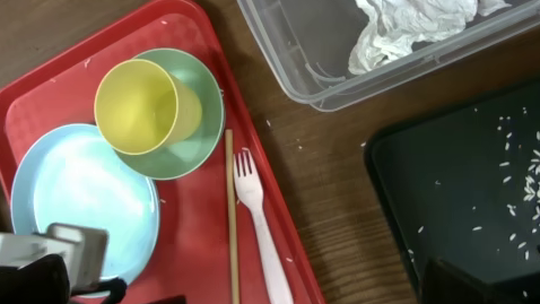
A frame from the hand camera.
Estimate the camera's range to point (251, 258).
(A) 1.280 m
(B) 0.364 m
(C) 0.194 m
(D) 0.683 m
B
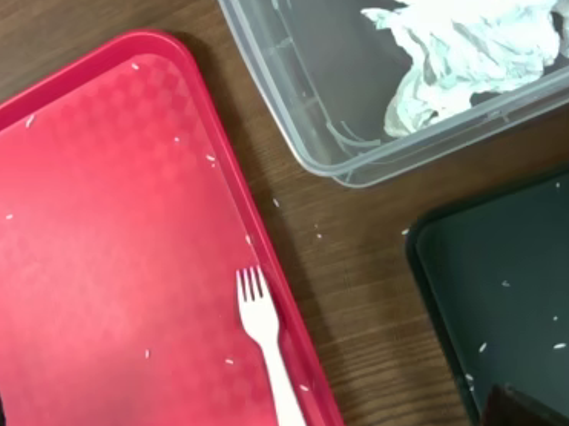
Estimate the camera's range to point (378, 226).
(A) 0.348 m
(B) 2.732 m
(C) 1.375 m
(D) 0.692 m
A
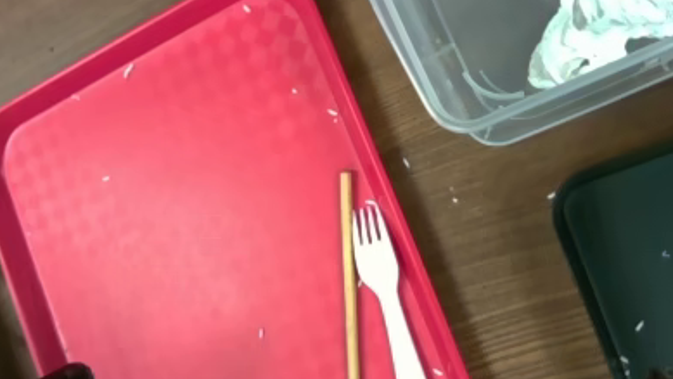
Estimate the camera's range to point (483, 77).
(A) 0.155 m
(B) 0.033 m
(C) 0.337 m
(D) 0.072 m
C
